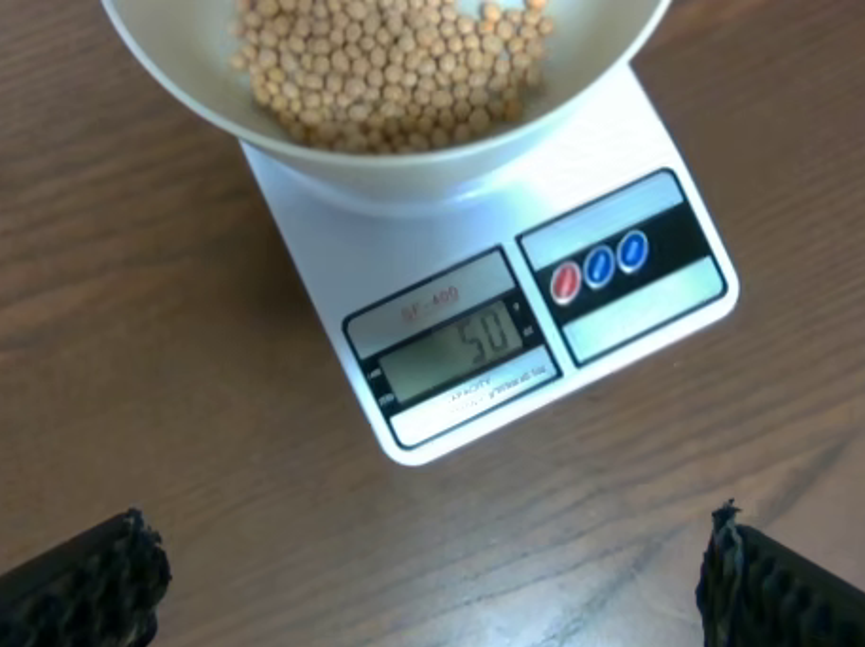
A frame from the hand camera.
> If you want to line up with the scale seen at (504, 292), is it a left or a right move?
From what I can see, right.
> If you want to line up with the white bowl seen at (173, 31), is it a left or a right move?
From what I can see, left.
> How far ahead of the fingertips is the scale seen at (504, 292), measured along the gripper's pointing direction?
14.6 centimeters or so.
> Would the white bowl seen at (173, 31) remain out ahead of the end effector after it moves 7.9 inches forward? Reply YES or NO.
NO
